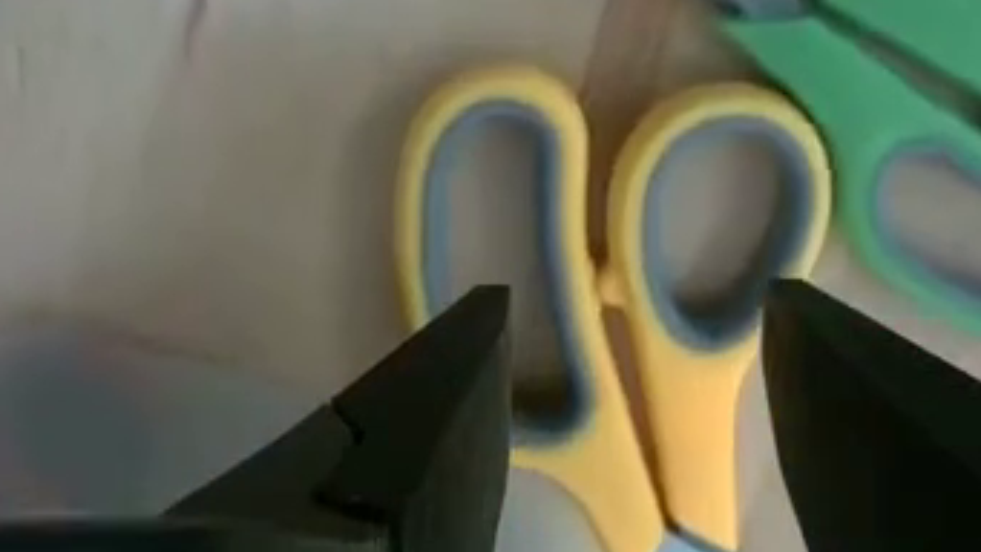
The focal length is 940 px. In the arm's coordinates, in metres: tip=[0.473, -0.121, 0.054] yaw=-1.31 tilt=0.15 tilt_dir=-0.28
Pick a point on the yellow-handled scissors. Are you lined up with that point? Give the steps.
Yellow-handled scissors: pixel (625, 311)
Spot straight below the gripper: (607, 214)
Error right in the image ~ 0.004 m
Error up in the image ~ -0.019 m
Image right, in the arm's axes = (cos(yaw), sin(yaw)) = (cos(-1.31), sin(-1.31)) = (0.258, -0.966)
Image up, in the arm's axes = (-sin(yaw), cos(yaw)) = (0.966, 0.258)
Move = error right * image right + error up * image up = 0.004 * (0.258, -0.966) + (-0.019) * (0.966, 0.258) = (-0.017, -0.009) m
New position = tip + move = (0.473, -0.121) + (-0.017, -0.009) = (0.456, -0.130) m
Length of the move = sqrt((-0.017)**2 + (-0.009)**2) = 0.019 m
Lined up (within 0.02 m)? 0.019 < 0.02, so yes
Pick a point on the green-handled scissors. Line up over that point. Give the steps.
Green-handled scissors: pixel (962, 67)
Spot straight below the gripper: (607, 214)
Error right in the image ~ 0.059 m
Error up in the image ~ 0.025 m
Image right, in the arm's axes = (cos(yaw), sin(yaw)) = (cos(-1.31), sin(-1.31)) = (0.258, -0.966)
Image up, in the arm's axes = (-sin(yaw), cos(yaw)) = (0.966, 0.258)
Move = error right * image right + error up * image up = 0.059 * (0.258, -0.966) + 0.025 * (0.966, 0.258) = (0.039, -0.051) m
New position = tip + move = (0.473, -0.121) + (0.039, -0.051) = (0.512, -0.172) m
Length of the move = sqrt(0.039**2 + (-0.051)**2) = 0.064 m
Lined up already (within 0.02 m)? 0.064 >= 0.02, so no
